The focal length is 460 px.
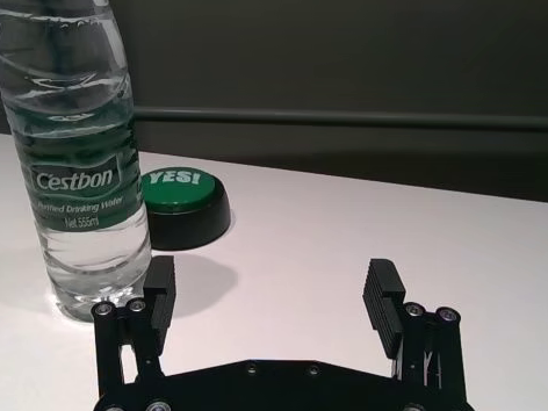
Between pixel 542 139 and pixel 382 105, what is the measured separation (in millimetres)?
287

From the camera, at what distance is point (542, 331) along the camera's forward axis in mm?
289

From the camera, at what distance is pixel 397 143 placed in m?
0.857

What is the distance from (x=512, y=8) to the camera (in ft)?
2.346

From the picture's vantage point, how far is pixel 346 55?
76.7 centimetres

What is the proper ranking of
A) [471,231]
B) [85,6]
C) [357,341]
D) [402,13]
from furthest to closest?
[402,13] → [471,231] → [357,341] → [85,6]

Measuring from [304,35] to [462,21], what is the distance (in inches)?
9.53

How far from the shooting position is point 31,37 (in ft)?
0.585

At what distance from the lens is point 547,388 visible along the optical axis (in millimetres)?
253

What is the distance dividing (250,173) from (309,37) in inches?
15.33

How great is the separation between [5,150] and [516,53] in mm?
751

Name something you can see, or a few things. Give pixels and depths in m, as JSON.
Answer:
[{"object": "green button", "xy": [178, 206], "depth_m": 0.335}]

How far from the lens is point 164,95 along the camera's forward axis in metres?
0.830

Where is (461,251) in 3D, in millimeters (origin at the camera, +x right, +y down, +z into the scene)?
(142, 35, 358)

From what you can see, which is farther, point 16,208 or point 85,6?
point 16,208

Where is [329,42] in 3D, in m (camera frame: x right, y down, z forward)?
(0.089, -0.266, 0.759)

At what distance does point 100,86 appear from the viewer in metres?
0.200

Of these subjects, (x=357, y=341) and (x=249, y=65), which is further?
(x=249, y=65)
